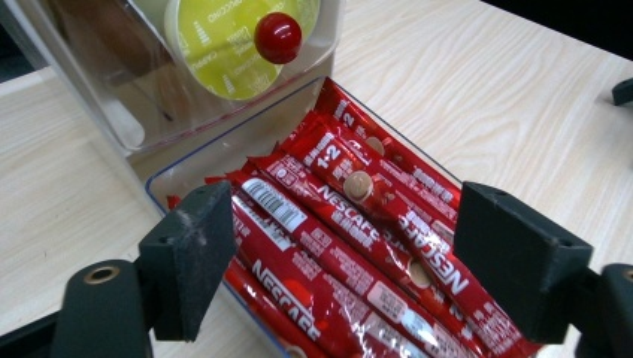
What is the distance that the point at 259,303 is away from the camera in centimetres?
13.2

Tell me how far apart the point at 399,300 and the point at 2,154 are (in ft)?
1.012

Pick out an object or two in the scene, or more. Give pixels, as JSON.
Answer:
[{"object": "clear plastic drawer tray", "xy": [226, 145]}]

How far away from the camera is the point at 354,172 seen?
16.0cm

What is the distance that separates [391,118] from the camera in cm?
29.8

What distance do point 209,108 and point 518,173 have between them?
9.96 inches

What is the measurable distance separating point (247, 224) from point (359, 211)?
5.7 cm

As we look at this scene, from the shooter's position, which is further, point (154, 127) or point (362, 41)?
point (362, 41)

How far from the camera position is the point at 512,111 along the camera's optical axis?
31.8 centimetres

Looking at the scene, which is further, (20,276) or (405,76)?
(405,76)

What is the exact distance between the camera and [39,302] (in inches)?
7.36

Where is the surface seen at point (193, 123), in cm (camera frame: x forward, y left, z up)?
(13.8, 5.3, 2.4)

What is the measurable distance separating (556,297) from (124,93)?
142 mm

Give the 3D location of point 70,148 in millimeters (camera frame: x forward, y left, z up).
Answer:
(256, 196, 25)

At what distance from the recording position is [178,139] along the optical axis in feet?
0.463

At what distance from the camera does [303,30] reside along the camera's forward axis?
144 millimetres

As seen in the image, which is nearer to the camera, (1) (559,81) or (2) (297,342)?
(2) (297,342)

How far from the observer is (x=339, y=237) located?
0.161 metres
